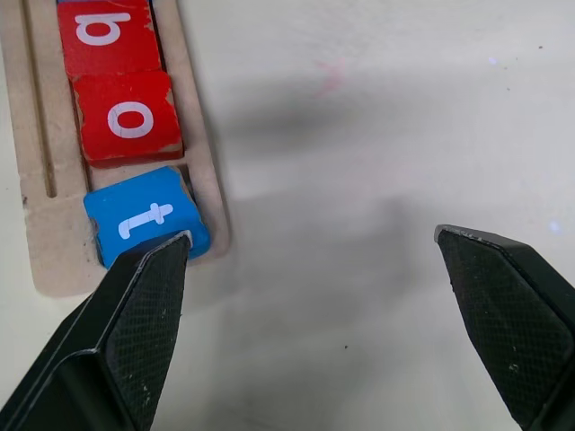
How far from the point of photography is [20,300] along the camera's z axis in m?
0.113

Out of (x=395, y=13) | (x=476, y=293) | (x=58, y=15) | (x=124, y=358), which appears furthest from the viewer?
(x=395, y=13)

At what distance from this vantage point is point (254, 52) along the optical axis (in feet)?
0.513

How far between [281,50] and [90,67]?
0.081 m

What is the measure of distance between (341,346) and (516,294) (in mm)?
74

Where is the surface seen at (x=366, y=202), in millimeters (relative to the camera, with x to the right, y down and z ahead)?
(35, -6, 150)

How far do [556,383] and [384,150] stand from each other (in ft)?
0.374

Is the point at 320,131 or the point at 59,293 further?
the point at 320,131

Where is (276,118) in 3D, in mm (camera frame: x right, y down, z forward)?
(-3, -42, 151)

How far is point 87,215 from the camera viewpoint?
0.115 meters

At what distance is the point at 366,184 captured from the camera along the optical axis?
15.2 centimetres

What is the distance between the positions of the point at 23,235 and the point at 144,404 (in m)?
0.085

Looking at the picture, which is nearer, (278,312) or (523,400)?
(523,400)

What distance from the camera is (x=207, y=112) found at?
143mm

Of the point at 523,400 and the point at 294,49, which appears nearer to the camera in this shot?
the point at 523,400

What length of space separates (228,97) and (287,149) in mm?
33

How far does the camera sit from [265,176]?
0.143 metres

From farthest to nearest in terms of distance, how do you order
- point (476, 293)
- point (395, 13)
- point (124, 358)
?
1. point (395, 13)
2. point (476, 293)
3. point (124, 358)

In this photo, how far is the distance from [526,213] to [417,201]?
5.7cm

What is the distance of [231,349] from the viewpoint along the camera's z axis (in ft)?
0.399

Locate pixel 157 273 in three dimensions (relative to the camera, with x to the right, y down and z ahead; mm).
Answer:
(-27, 13, 76)

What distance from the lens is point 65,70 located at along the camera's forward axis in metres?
0.120

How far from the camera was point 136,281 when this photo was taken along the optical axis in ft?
0.221
